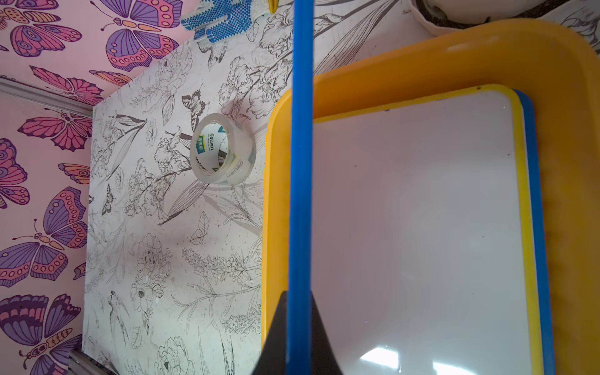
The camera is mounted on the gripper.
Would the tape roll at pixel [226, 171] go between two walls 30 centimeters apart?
yep
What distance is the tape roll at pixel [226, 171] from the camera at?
Roughly 31.1 centimeters from the viewpoint.
